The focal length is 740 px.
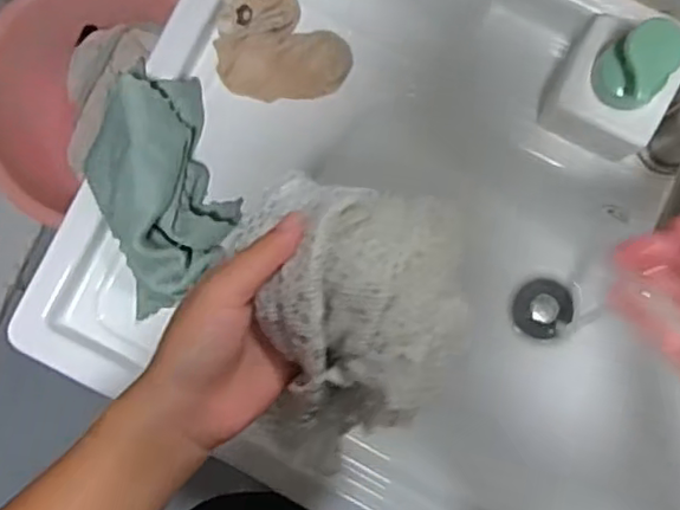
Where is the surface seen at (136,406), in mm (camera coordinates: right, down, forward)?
(-96, 72, 345)

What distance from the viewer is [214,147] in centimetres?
64.4

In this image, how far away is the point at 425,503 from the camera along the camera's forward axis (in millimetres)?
578

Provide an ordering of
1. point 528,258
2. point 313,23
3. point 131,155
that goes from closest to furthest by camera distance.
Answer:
point 131,155 < point 313,23 < point 528,258

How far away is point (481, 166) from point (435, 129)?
0.059 meters

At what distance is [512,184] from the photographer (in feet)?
2.320

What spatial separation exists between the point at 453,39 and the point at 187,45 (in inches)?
8.70

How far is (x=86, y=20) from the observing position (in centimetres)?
111.3

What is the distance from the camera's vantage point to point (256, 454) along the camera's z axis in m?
0.576

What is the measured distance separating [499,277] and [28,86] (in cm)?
74.1

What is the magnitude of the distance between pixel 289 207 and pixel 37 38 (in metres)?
0.853

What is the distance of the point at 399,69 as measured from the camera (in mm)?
642

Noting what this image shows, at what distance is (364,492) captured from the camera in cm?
57.5

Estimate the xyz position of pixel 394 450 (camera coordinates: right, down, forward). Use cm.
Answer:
(4.4, 15.9, 58.6)

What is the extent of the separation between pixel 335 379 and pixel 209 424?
0.065 m

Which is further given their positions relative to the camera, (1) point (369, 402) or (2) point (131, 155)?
(2) point (131, 155)

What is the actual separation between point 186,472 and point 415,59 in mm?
416

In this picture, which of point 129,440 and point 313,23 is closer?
point 129,440

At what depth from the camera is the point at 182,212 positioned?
595 millimetres

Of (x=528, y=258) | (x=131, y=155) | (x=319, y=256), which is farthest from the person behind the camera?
(x=528, y=258)

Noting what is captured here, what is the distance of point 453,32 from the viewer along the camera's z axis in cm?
62.9

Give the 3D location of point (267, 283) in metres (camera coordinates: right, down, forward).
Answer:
(-0.035, 0.015, 0.359)

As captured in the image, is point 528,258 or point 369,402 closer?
point 369,402
